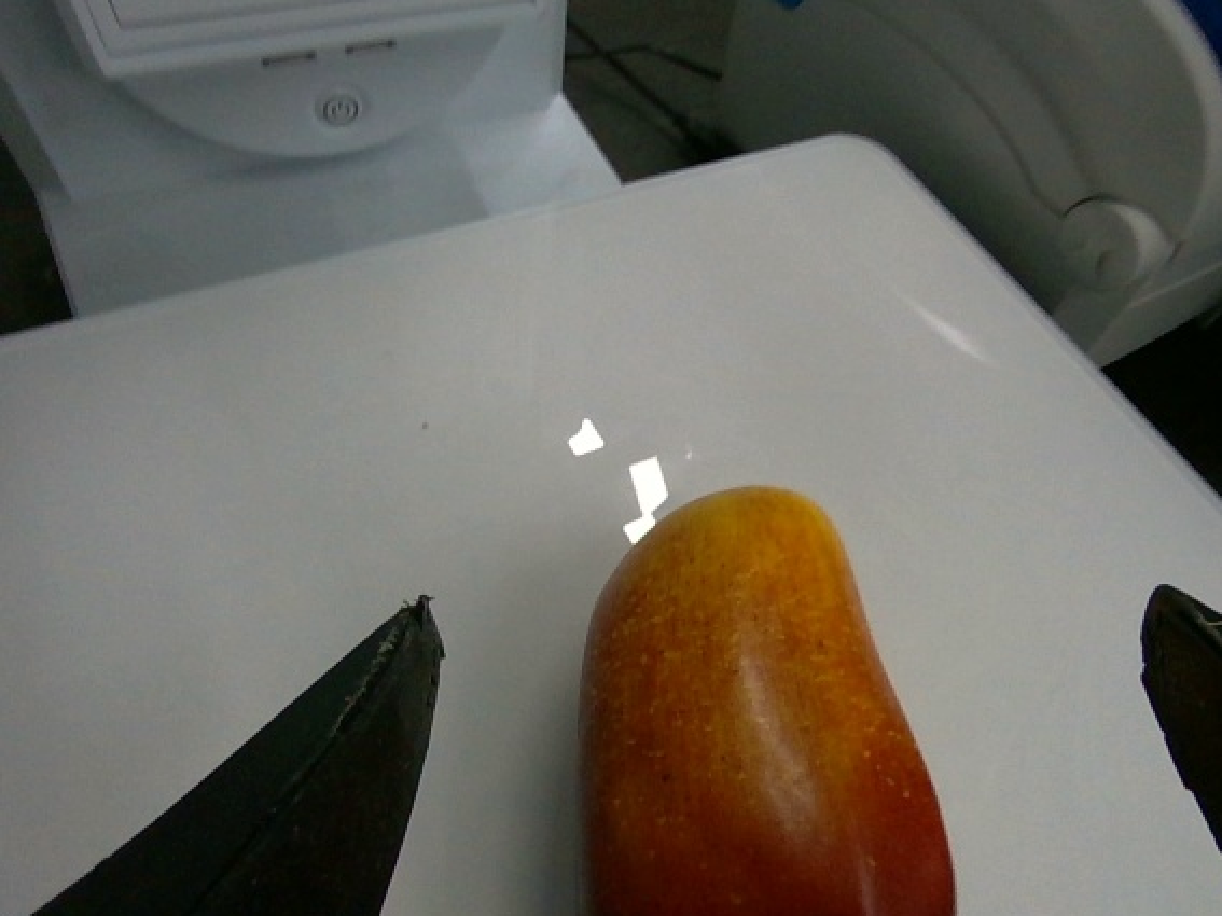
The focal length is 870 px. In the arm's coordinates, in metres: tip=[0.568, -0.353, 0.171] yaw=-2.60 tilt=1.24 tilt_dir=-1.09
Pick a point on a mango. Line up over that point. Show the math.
Mango: pixel (759, 789)
Going straight down, the gripper lands at: (722, 758)
Gap right in the image: about 0.006 m
Gap up in the image: about -0.005 m
Image right, in the arm's axes = (cos(yaw), sin(yaw)) = (cos(-2.60), sin(-2.60)) = (-0.857, -0.516)
Image up, in the arm's axes = (-sin(yaw), cos(yaw)) = (0.516, -0.857)
Move = gap right * image right + gap up * image up = 0.006 * (-0.857, -0.516) + (-0.005) * (0.516, -0.857) = (-0.008, 0.001) m
Target = tip + move = (0.568, -0.353) + (-0.008, 0.001) = (0.560, -0.352) m
Length of the move = sqrt((-0.008)^2 + 0.001^2) = 0.008 m
Lined up before moving (within 0.02 m)? 0.008 < 0.02, so yes
